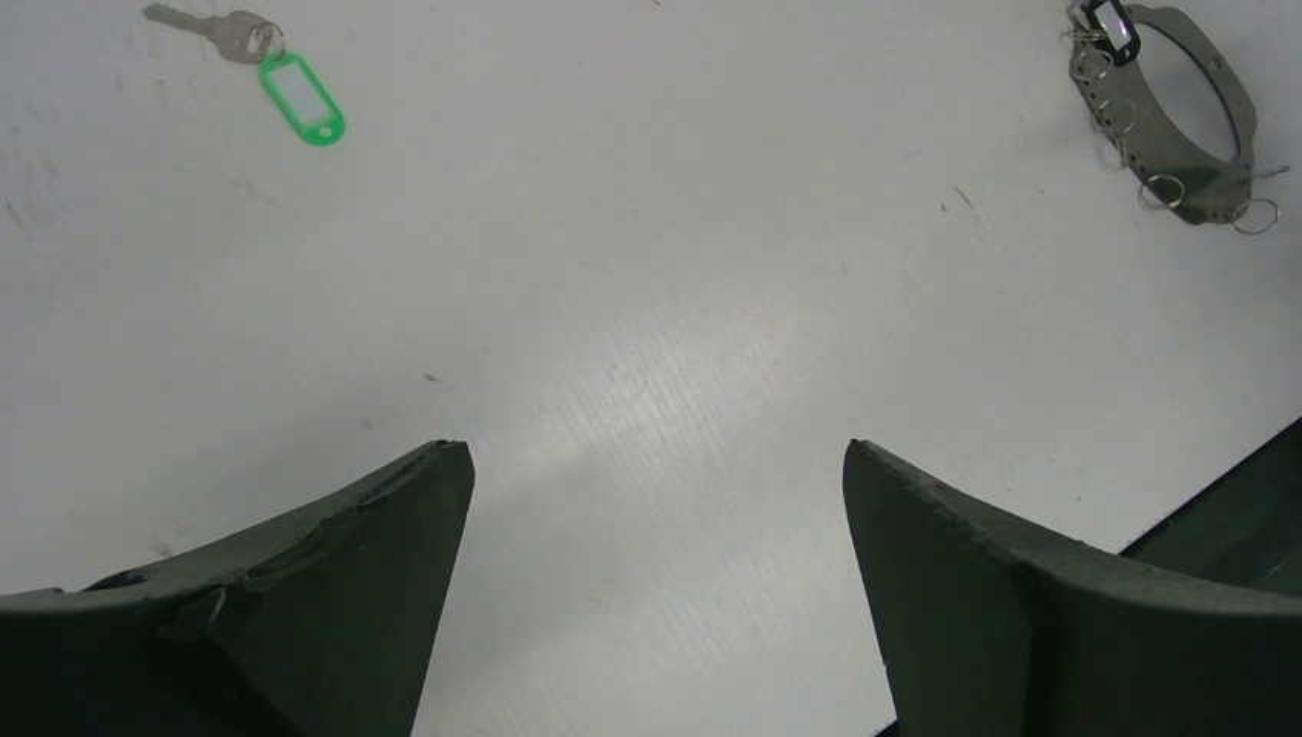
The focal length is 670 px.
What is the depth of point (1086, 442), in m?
0.40
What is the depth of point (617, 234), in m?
0.34
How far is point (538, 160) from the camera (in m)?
0.34
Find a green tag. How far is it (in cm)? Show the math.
Pixel: (290, 83)
Opposite edges: (272, 57), (334, 143)
Size in pixels = sqrt((334 - 272)^2 + (143 - 57)^2) = 106 px
Physical size: about 5.1 cm
Depth = focal length * physical size / size in pixels = 670 * 5.1 / 106 = 32.2 cm
